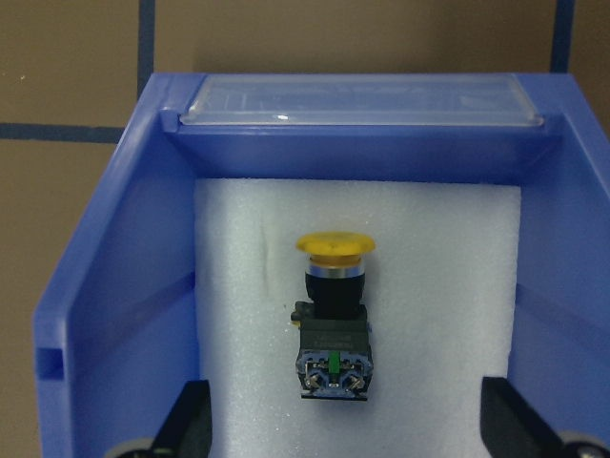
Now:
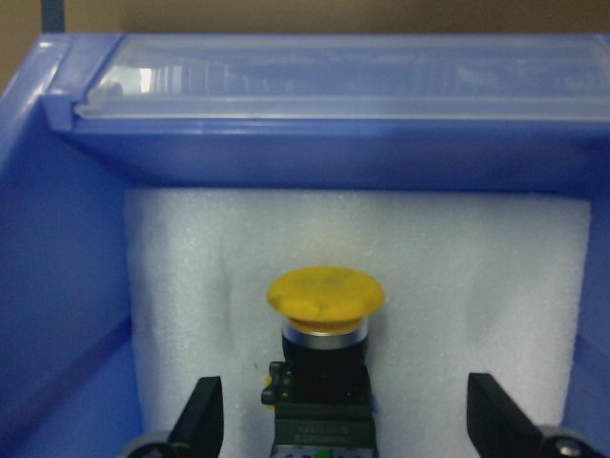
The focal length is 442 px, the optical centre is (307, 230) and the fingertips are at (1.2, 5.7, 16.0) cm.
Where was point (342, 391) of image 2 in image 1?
[346, 310]
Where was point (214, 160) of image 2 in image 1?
[262, 155]
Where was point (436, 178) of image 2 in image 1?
[411, 170]
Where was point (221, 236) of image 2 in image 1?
[262, 211]
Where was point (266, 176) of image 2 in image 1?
[295, 167]
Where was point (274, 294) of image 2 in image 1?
[301, 242]
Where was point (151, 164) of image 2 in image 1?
[219, 158]
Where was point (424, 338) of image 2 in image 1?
[406, 286]
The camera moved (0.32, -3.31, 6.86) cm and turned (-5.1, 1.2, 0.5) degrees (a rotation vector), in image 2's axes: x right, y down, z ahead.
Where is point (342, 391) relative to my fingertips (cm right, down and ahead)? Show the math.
In image 1: (346, 310)
Lens distortion: small
With the camera's turn undone = (346, 310) rotated by (5.1, -1.2, -0.5) degrees = (337, 270)
Shift in y = 270 - 391 = -121 px
Pixels from centre = 270 - 230 = 40 px
Depth = (focal length * move down - pixels from centre * move ahead) / shift = (442 * (-3.31) - 40 * 6.86) / (-121) = (-1463.02 - 274.4) / (-121) = -1737.42 / (-121) = 14.4 cm
Right of the camera = (x - centre x) * depth / focal length = (342 - 307) * 14.4 / 442 = 1.1 cm
Down from the camera = (y - centre y) * depth / focal length = (391 - 230) * 14.4 / 442 = 5.2 cm
From the fingertips = (right, down, depth) - fingertips = (1.1, 5.2, 14.4) - (1.2, 5.7, 16.0) = (-0.1, -0.5, -1.6) cm
Between the fingers? yes
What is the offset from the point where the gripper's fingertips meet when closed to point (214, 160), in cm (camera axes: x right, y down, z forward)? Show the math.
In image 1: (262, 155)
Lens distortion: small
With the camera's turn undone = (262, 155) rotated by (5.1, -1.2, -0.5) degrees = (251, 114)
Shift in y = 114 - 160 = -46 px
Pixels from centre = 114 - 230 = -116 px
Depth = (focal length * move down - pixels from centre * move ahead) / shift = (442 * (-3.31) - (-116) * 6.86) / (-46) = (-1463.02 - (-795.76)) / (-46) = -667.26 / (-46) = 14.5 cm
Right of the camera = (x - centre x) * depth / focal length = (214 - 307) * 14.5 / 442 = -3.1 cm
Down from the camera = (y - centre y) * depth / focal length = (160 - 230) * 14.5 / 442 = -2.3 cm
From the fingertips = (right, down, depth) - fingertips = (-3.1, -2.3, 14.5) - (1.2, 5.7, 16.0) = (-4.3, -8.0, -1.5) cm
Between the fingers? no
